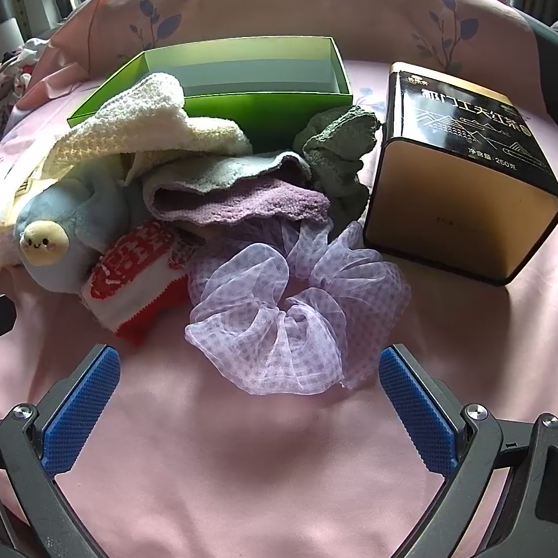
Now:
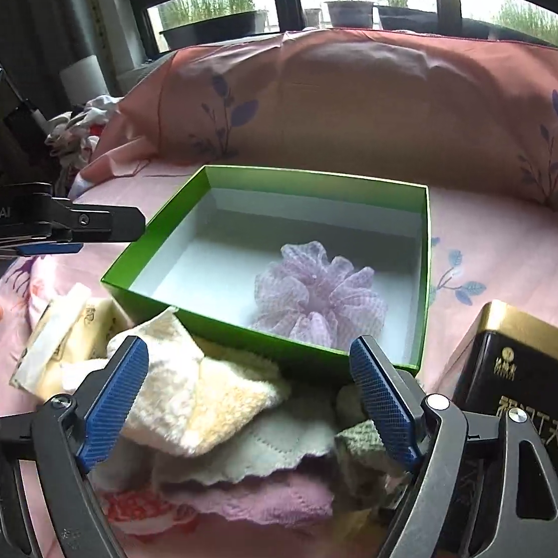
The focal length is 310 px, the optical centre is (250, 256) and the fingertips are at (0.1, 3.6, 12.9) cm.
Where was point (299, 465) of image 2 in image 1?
[282, 165]
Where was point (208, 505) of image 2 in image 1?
[205, 216]
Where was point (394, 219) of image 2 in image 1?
[309, 69]
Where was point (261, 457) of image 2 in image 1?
[245, 167]
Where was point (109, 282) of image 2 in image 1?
[77, 116]
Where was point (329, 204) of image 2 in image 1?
[252, 64]
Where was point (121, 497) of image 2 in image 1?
[108, 252]
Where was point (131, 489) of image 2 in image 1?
[119, 236]
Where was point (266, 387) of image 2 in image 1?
[234, 124]
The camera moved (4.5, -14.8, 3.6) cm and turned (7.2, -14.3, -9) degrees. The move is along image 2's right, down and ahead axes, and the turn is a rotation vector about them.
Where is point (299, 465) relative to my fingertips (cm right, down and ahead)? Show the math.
Same point in image 1: (282, 165)
Lens distortion: too large to triangulate
Depth by eye ~ 15.5 cm
Right of the camera ~ 3.0 cm
Down from the camera ~ 12.6 cm
From the fingertips = (right, down, depth) - fingertips = (3.0, 12.6, 15.5) - (0.1, 3.6, 12.9) = (2.9, 9.0, 2.6) cm
If I closed now, would that point be between the fingertips? no
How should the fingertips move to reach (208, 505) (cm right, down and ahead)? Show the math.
Same point in image 1: (205, 216)
Lens distortion: too large to triangulate
Depth by eye ~ 13.7 cm
Right of the camera ~ -2.5 cm
Down from the camera ~ 14.6 cm
From the fingertips = (right, down, depth) - fingertips = (-2.5, 14.6, 13.7) - (0.1, 3.6, 12.9) = (-2.6, 11.0, 0.8) cm
If I closed now, would that point be between the fingertips? no
